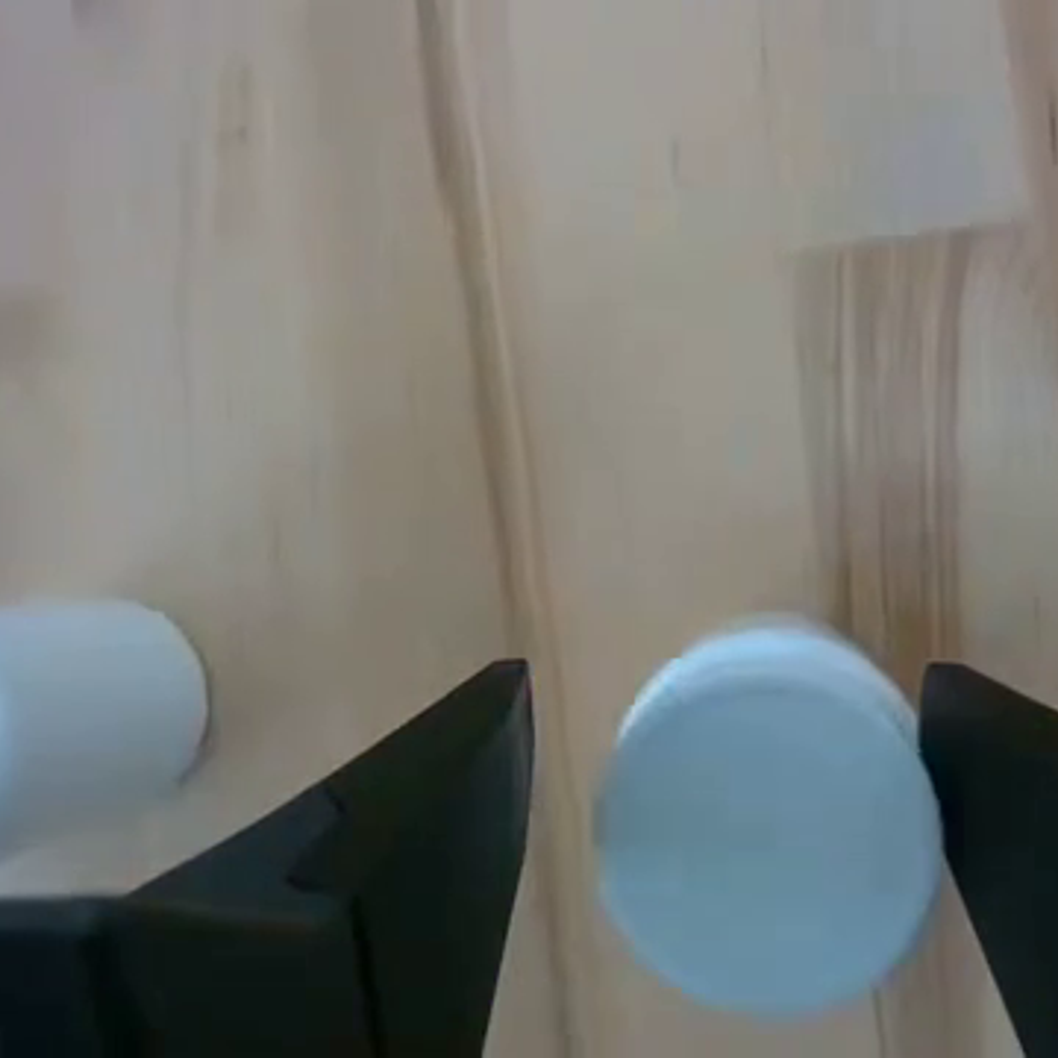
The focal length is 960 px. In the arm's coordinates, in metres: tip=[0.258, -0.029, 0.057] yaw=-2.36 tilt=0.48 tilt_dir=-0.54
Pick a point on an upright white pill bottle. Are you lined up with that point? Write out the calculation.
Upright white pill bottle: pixel (762, 815)
Spot straight below the gripper: (731, 704)
Gap right in the image ≈ 0.004 m
Gap up in the image ≈ -0.013 m
Image right, in the arm's axes = (cos(yaw), sin(yaw)) = (cos(-2.36), sin(-2.36)) = (-0.710, -0.704)
Image up, in the arm's axes = (-sin(yaw), cos(yaw)) = (0.704, -0.710)
Move = gap right × image right + gap up × image up = 0.004 × (-0.710, -0.704) + (-0.013) × (0.704, -0.710) = (-0.012, 0.006) m
New position = tip + move = (0.258, -0.029) + (-0.012, 0.006) = (0.246, -0.023) m
Length of the move = √((-0.012)² + 0.006²) = 0.013 m
Lined up (within 0.02 m)? 0.013 < 0.02, so yes
